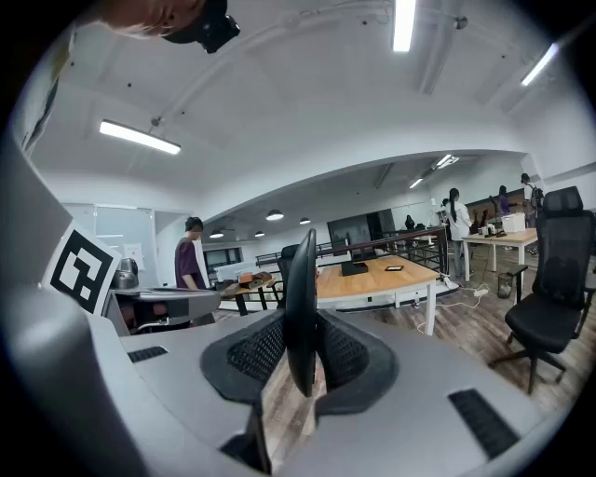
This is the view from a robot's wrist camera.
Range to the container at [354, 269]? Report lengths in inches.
53.5 in.

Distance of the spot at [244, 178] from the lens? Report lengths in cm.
It's about 263.4 cm away.

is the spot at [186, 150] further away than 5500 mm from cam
no

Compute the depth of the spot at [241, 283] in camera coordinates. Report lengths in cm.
Looks like 183.0 cm.

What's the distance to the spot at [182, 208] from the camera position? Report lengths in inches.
107.8 in, roughly.

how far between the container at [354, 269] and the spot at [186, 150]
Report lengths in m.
Straight line: 3.918 m.

